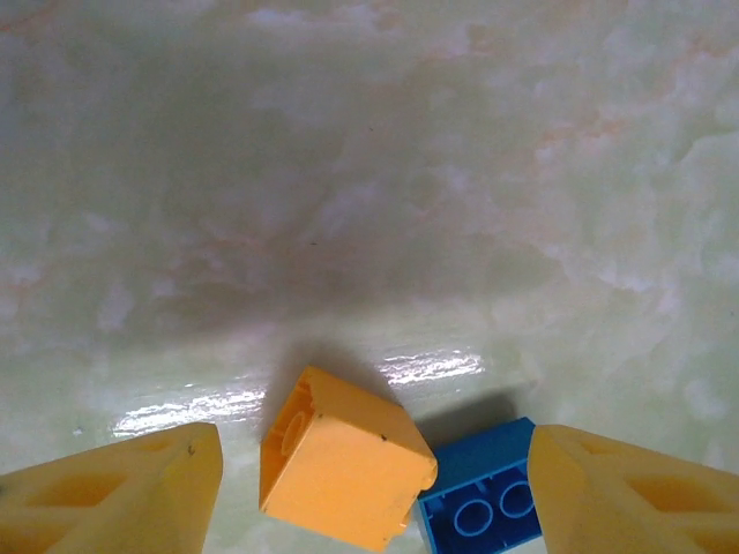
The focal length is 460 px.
**Question:** Would the blue brick at (484,508) mostly fit inside a crop of the image's right half?
**Answer:** Yes.

**Question:** Of the blue brick at (484,508) or the orange brick at (346,462), which would a left-moving sweep hit last?
**Answer:** The orange brick.

